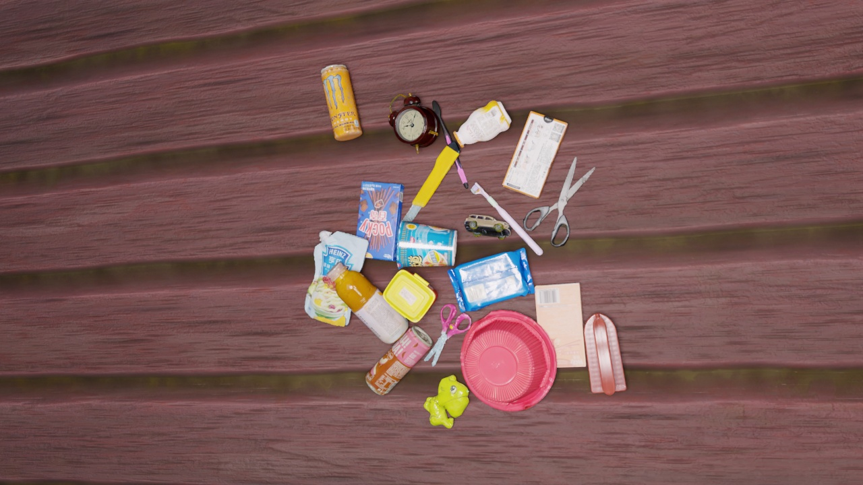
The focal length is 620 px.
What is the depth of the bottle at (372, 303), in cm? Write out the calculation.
Edge pixels: (332, 268), (401, 336)
Physical span ≈ 19.1 cm
Span in pixels = √((401 - 332)² + (336 - 268)²) = 97 px
Distance = focal length × physical span / span in pixels = 620 × 19.1 / 97 = 122.1 cm
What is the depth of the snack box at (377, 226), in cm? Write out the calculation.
Edge pixels: (383, 182), (375, 259)
Physical span ≈ 15.8 cm
Span in pixels = √((383 - 375)² + (259 - 182)²) = 77 px
Distance = focal length × physical span / span in pixels = 620 × 15.8 / 77 = 127.2 cm
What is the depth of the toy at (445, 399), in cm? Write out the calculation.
Edge pixels: (464, 384), (431, 425)
Physical span ≈ 10.3 cm
Span in pixels = √((464 - 431)² + (425 - 384)²) = 53 px
Distance = focal length × physical span / span in pixels = 620 × 10.3 / 53 = 120.5 cm
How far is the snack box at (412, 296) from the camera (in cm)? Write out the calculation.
Edge pixels: (390, 280), (428, 309)
Physical span ≈ 9.4 cm
Span in pixels = √((428 - 390)² + (309 - 280)²) = 48 px
Distance = focal length × physical span / span in pixels = 620 × 9.4 / 48 = 121.4 cm
